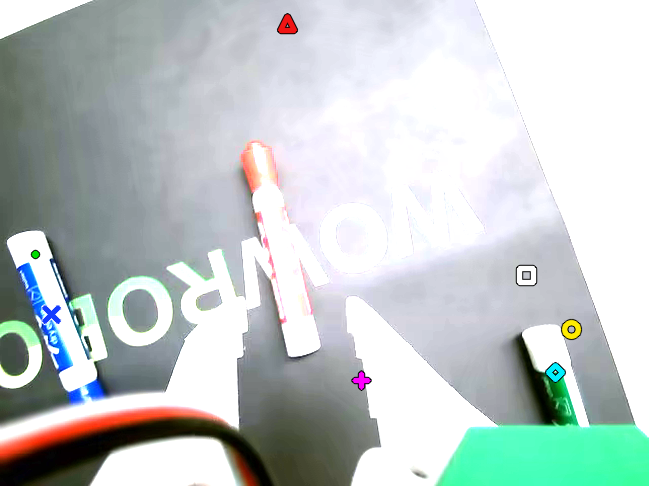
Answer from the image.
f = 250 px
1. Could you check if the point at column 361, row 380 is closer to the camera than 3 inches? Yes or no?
no
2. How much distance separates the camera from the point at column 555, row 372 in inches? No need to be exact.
6
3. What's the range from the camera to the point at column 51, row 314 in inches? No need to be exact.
6
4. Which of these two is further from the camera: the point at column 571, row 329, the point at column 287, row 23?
point at column 287, row 23
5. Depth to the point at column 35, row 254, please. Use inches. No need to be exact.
7
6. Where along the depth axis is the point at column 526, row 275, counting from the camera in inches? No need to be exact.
7
